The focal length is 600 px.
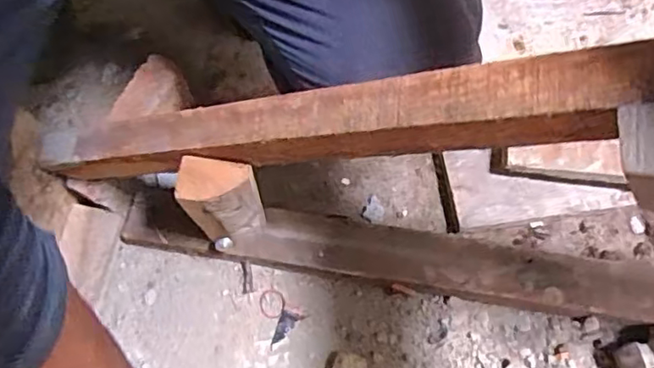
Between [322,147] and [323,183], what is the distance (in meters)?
0.291

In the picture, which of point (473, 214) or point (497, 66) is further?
point (473, 214)

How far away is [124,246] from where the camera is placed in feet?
2.168

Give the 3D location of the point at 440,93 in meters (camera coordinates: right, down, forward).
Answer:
(0.062, -0.049, 0.331)

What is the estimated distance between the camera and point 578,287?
0.597 metres

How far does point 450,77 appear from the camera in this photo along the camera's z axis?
12.96 inches

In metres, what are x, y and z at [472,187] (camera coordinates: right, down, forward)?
(0.161, 0.004, 0.668)

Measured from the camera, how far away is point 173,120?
18.21 inches

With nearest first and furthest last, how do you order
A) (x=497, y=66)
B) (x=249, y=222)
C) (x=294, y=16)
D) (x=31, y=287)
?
(x=497, y=66) < (x=31, y=287) < (x=294, y=16) < (x=249, y=222)

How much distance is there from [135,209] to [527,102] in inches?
18.47

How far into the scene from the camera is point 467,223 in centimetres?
65.8

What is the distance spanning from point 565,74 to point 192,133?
0.262 m

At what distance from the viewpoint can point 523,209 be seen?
0.659 m

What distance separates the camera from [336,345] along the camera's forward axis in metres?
0.630

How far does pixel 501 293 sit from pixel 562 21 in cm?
37.4

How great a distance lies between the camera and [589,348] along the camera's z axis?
2.056ft

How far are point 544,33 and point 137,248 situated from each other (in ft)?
1.828

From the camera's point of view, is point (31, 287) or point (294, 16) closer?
point (31, 287)

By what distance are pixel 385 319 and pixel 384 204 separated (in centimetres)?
12.7

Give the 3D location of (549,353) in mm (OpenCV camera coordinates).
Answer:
(231, 176, 628)

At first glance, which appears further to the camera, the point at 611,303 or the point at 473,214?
the point at 473,214

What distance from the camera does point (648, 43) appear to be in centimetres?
27.2

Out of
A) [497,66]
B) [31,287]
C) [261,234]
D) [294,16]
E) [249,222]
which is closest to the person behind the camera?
[497,66]
